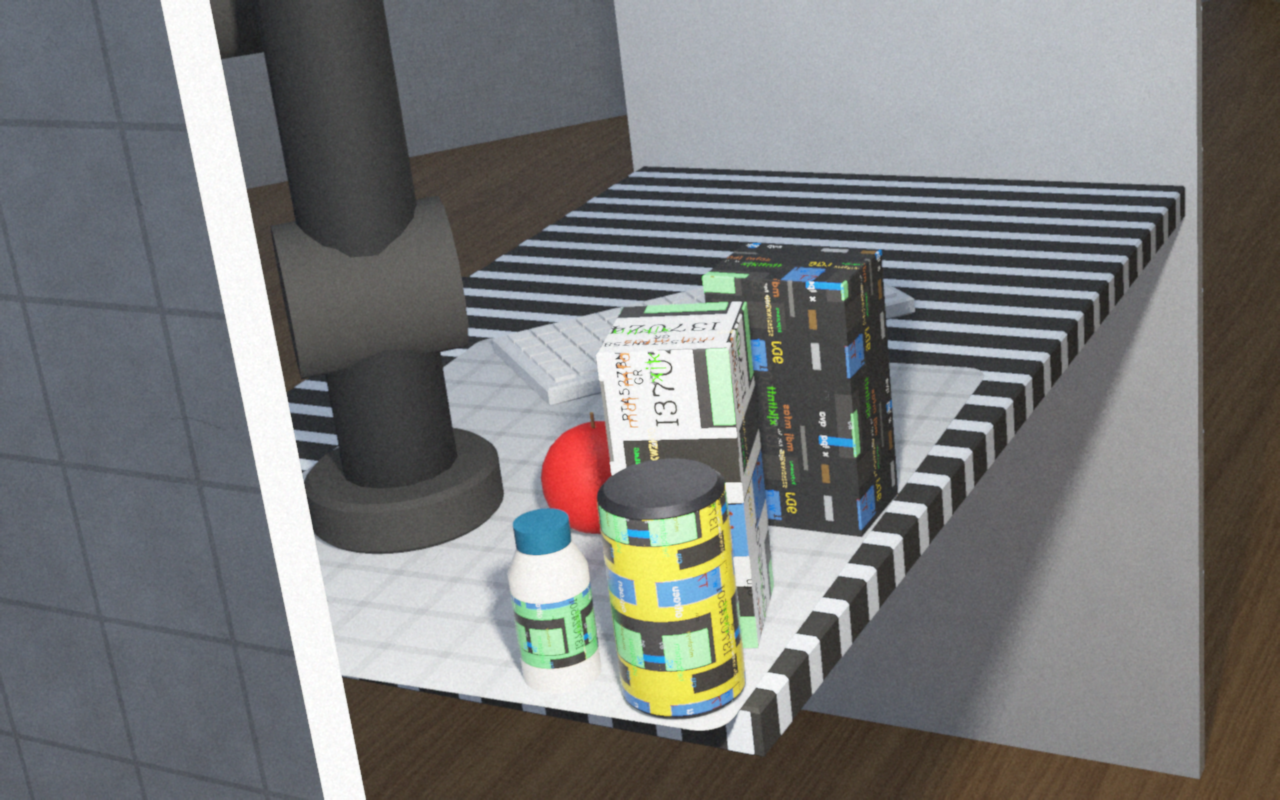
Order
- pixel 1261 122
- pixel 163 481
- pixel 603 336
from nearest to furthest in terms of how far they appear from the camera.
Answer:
pixel 163 481, pixel 603 336, pixel 1261 122

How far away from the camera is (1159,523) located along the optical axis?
1.88m

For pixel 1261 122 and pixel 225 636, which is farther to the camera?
pixel 1261 122

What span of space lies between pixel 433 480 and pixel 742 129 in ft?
2.56

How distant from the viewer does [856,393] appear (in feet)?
3.80

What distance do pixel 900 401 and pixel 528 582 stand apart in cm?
42.1

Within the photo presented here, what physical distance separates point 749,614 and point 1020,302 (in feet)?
1.78

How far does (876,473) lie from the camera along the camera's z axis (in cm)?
119.9

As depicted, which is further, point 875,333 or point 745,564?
point 875,333

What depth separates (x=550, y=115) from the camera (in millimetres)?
4634

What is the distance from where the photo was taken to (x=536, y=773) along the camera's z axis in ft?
6.94

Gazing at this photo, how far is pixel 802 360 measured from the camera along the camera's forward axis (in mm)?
1157

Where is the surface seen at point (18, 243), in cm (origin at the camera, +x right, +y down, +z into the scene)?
(-20.1, -5.1, 64.0)

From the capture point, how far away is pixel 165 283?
61.6cm

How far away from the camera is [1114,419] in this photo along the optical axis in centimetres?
186.2

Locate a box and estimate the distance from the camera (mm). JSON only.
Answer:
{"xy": [817, 380], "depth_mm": 1158}

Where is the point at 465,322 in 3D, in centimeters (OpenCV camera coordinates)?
(-10.7, -4.7, 121.1)

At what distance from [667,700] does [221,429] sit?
435mm
